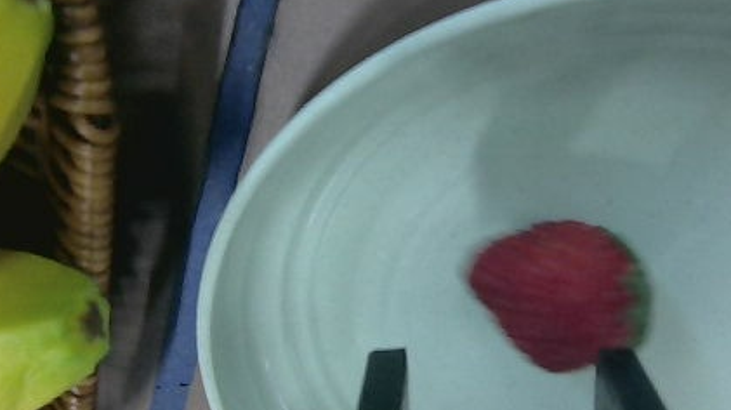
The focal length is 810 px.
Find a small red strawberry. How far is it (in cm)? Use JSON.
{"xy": [561, 285], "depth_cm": 17.9}
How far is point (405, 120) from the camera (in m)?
0.155
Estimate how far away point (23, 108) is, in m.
0.128
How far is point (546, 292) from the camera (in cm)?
18.0
